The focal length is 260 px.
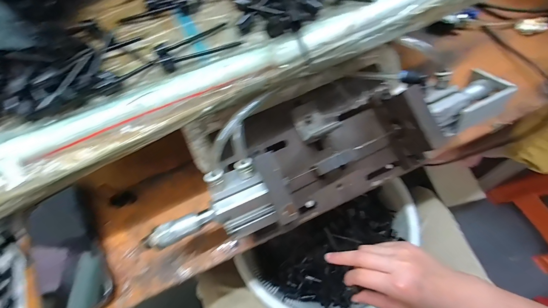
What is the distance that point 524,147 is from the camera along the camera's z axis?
611mm

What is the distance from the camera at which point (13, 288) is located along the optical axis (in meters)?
0.31

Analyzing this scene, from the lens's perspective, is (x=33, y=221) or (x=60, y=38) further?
(x=33, y=221)

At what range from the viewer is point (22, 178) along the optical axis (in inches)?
8.77

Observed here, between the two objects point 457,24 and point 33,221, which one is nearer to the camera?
point 33,221

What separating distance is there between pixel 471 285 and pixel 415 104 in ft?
0.67

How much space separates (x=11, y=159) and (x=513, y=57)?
2.172 ft

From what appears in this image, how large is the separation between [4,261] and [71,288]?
9.6cm

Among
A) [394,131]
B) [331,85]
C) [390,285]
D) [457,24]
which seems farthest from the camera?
[457,24]

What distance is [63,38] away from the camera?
28.2 centimetres

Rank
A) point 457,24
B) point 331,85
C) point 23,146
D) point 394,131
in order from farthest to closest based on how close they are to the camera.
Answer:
point 457,24 > point 331,85 > point 394,131 > point 23,146

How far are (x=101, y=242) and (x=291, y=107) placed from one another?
29.9 cm

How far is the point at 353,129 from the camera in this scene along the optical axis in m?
0.33

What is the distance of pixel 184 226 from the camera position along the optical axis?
0.26 meters

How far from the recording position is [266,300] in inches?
17.70

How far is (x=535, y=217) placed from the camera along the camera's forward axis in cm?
89.1

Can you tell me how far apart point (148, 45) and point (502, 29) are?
56.0 cm

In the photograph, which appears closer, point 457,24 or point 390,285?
point 390,285

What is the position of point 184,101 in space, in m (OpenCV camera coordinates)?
(-0.083, -0.049, 0.238)

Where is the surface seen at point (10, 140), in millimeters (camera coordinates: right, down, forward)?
(-232, -12, 226)

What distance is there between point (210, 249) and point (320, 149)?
18.7 centimetres

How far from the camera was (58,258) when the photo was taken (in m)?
0.33

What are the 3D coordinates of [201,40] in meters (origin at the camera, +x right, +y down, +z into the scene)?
(-0.078, -0.121, 0.273)
